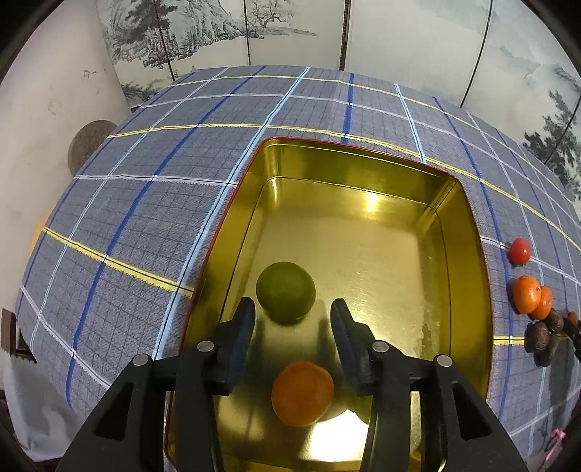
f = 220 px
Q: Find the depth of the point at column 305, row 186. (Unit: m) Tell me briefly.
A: The distance from the camera to the point at column 305, row 186 is 0.199 metres.
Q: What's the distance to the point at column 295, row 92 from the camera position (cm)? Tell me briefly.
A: The z-distance from the camera to the point at column 295, row 92 is 31.5 centimetres.
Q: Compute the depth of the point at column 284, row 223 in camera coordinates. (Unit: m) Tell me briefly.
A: Along the camera's viewing axis, the point at column 284, row 223 is 0.181 metres out.
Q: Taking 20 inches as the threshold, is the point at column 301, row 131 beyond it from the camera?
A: No.
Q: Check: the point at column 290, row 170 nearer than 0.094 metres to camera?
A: No.
